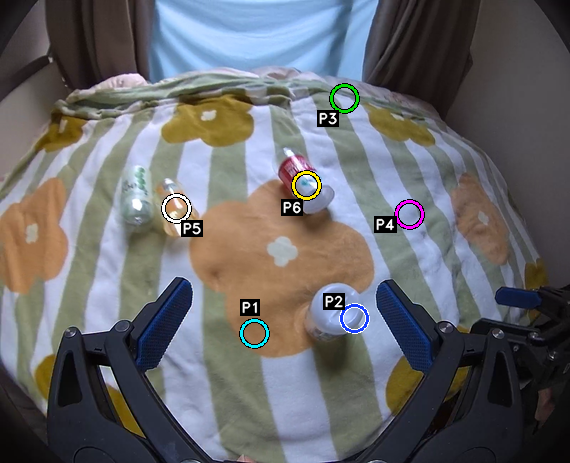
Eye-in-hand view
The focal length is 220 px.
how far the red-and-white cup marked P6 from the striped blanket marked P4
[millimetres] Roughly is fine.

255

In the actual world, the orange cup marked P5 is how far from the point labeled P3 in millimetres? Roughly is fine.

608

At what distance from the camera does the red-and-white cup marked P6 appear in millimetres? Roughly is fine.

366

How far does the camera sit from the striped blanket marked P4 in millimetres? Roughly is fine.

434

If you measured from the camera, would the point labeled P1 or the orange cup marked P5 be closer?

point labeled P1

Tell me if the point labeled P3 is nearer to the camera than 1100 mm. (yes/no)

Yes

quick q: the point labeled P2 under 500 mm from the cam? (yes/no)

Yes

